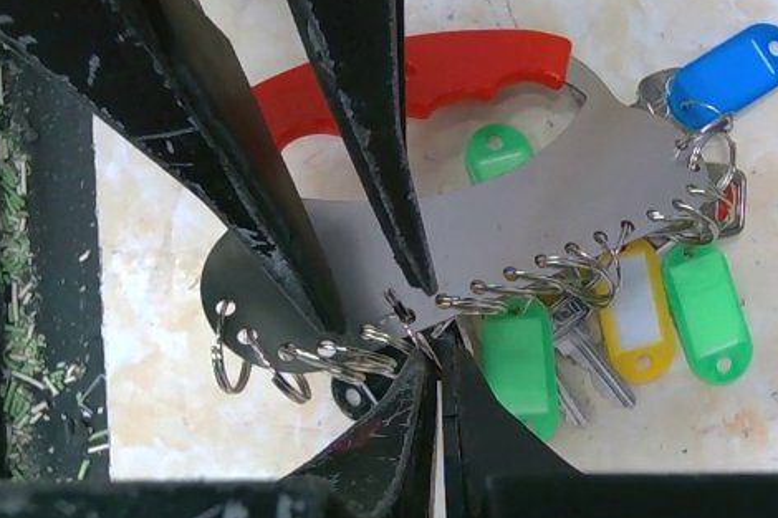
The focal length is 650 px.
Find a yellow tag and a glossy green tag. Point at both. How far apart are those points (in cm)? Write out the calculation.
Yellow tag: at (636, 325), depth ≈ 21.1 cm
Glossy green tag: at (699, 283), depth ≈ 21.0 cm
Difference across the image ≈ 2.4 cm
Depth difference = 21.1 - 21.0 = 0.1 cm
Total distance = √(difference across the image² + depth difference²) = √(2.4² + 0.1²) = 2.4 cm
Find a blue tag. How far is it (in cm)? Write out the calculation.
Position in the image: (753, 62)
Edge pixels: (715, 49), (749, 105)
Size in the image = √((749 - 715)² + (105 - 49)²) = 66 px
True size ≈ 2.2 cm
Depth = focal length · true size / size in the image = 650 · 2.2 / 66 = 21.7 cm
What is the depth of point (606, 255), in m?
0.18
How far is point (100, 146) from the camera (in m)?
0.21
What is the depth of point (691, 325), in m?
0.21
